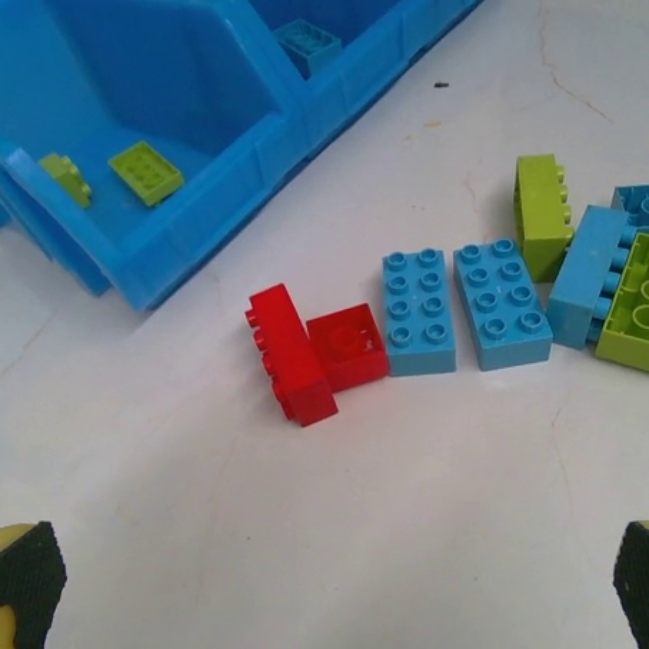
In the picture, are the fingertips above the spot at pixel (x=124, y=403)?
No.
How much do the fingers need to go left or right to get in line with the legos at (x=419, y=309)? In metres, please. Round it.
My estimate is 0.04 m to the right.
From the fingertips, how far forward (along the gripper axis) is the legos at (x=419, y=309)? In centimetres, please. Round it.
18 cm ahead.
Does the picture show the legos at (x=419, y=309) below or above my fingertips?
The legos at (x=419, y=309) appears above the fingertips in the picture.
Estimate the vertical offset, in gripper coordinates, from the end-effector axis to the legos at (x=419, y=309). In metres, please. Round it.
Go 0.03 m down.
